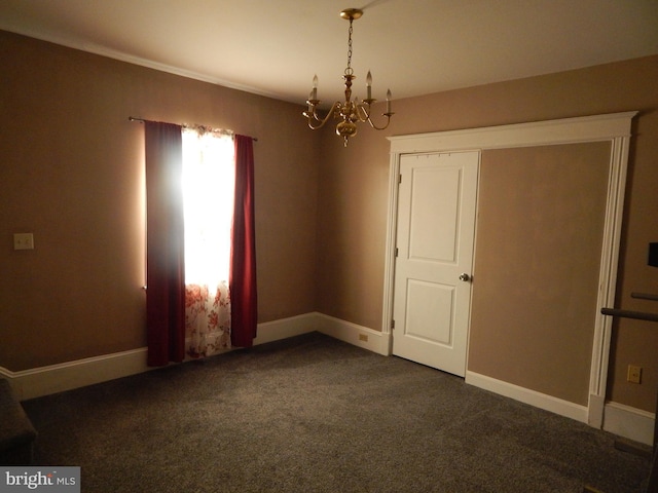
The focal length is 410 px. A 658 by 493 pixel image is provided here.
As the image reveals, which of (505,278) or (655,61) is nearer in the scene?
(655,61)

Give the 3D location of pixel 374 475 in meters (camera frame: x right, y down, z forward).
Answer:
(0.26, 1.31, 2.35)

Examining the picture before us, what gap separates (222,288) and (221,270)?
0.57 feet

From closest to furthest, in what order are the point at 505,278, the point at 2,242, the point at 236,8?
1. the point at 236,8
2. the point at 2,242
3. the point at 505,278

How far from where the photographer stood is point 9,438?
2047 millimetres

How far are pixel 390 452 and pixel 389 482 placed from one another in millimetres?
290

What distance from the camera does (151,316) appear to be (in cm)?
353

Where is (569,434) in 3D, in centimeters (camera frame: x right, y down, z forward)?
(167, 131, 286)

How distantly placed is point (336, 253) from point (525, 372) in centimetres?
231

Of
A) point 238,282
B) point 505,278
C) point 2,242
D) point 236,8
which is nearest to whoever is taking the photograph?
point 236,8

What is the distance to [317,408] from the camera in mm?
3109

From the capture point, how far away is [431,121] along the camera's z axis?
3869 millimetres

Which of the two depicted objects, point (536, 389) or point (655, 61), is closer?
point (655, 61)

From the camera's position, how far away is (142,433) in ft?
8.76

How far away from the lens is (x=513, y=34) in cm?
252

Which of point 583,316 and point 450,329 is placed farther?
point 450,329

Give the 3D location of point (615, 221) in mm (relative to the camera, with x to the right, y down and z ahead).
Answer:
(1989, -175, 2854)

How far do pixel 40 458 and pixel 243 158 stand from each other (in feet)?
9.23

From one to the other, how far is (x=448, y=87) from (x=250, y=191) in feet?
6.89

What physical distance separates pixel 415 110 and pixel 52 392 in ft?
12.8

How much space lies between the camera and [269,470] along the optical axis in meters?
2.35

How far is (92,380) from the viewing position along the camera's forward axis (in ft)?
10.9

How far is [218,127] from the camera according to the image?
3936 millimetres
